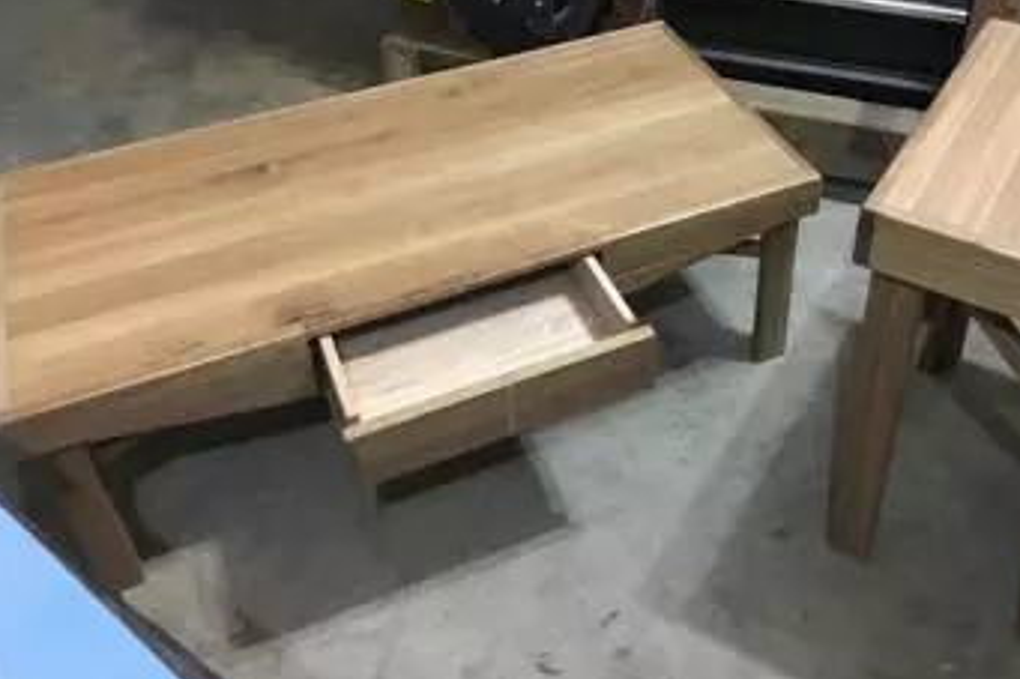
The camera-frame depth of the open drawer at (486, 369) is eight feet.
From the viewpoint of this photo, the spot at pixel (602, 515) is nine feet away.
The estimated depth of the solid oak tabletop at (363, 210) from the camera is eight feet.
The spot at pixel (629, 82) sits nine feet from the camera.
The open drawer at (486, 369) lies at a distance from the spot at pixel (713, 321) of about two feet.
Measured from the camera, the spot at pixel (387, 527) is nine feet away.
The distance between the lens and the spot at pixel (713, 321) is ten feet.
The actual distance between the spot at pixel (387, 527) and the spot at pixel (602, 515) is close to one foot.
